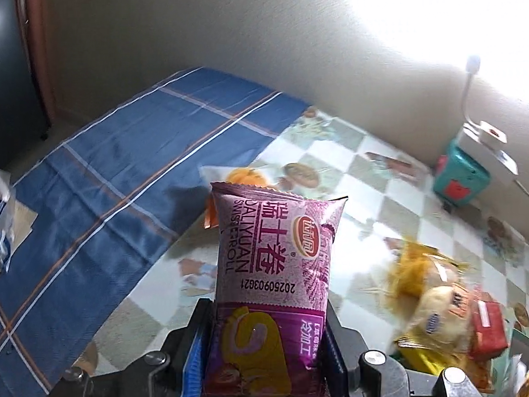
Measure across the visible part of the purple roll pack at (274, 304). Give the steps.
Actual size ≈ 4.0 cm
Opposite edges: (214, 300), (326, 308)
Apparent size = √((326 − 214)² + (308 − 300)²) = 112 px
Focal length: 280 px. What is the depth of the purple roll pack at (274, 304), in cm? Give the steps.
Distance from the camera = focal length × actual size ÷ apparent size = 280 × 4.0 ÷ 112 = 10.0 cm
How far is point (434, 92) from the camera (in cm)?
35.2
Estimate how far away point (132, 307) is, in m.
0.240
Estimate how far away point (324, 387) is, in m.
0.085
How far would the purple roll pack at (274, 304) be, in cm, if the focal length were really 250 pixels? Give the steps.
Distance from the camera = focal length × actual size ÷ apparent size = 250 × 4.0 ÷ 112 = 8.9 cm
